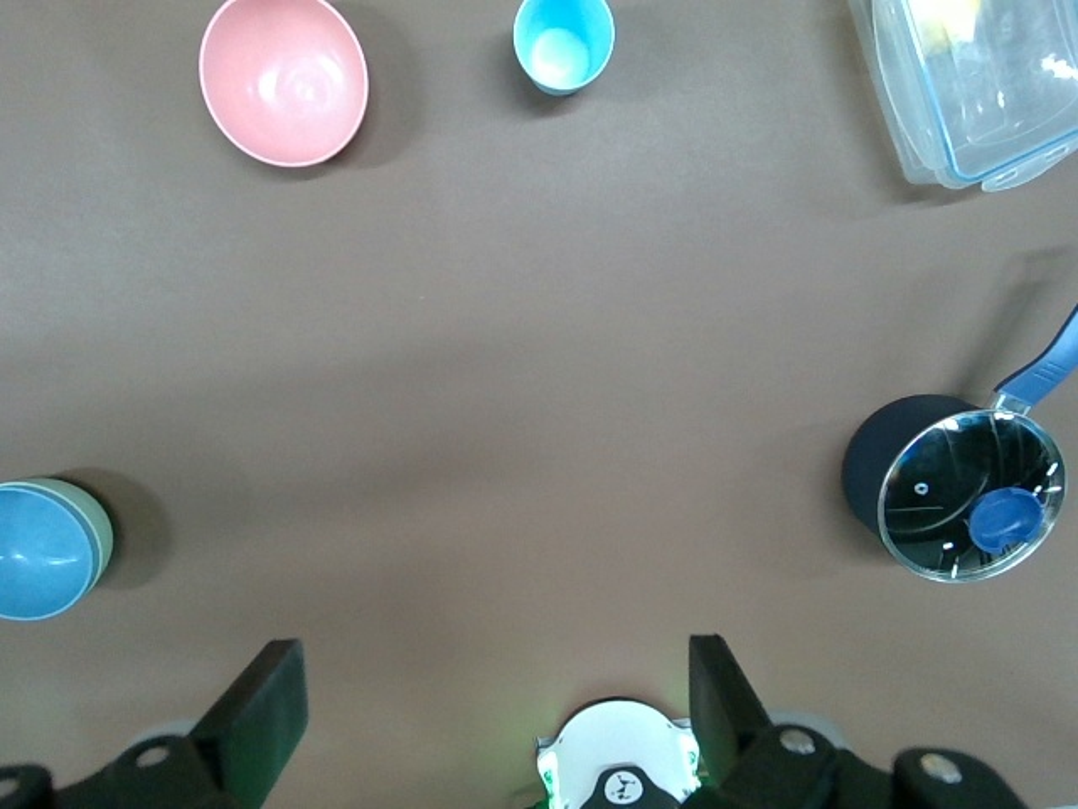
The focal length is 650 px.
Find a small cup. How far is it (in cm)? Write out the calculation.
Location: (563, 37)
Edge pixels: (514, 48), (612, 48)
Size in pixels = 612 - 514 = 98 px
Actual size ≈ 8.0 cm
Distance = focal length × actual size / size in pixels = 650 × 8.0 / 98 = 53.1 cm
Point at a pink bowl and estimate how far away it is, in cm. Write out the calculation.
Location: (282, 66)
Edge pixels: (201, 83), (368, 83)
Size in pixels = 368 - 201 = 167 px
Actual size ≈ 13.4 cm
Distance = focal length × actual size / size in pixels = 650 × 13.4 / 167 = 52.2 cm
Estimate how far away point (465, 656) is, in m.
0.726
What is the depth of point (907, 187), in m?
0.601
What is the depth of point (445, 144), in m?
0.587
